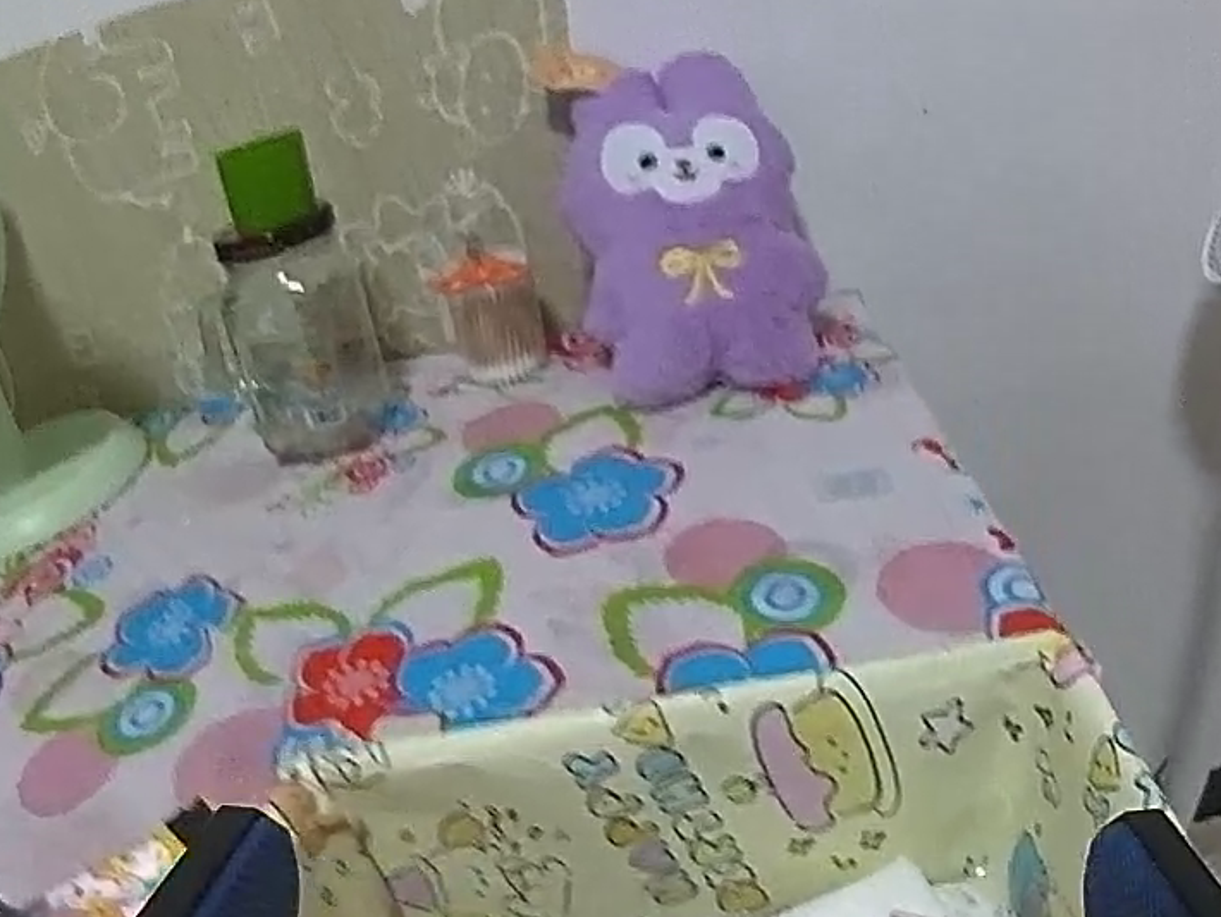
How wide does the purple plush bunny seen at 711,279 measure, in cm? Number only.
12.5
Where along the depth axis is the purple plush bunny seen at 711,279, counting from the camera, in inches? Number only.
22.5
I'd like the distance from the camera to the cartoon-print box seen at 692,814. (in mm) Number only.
255
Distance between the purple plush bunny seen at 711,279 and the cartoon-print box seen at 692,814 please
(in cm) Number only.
37.9
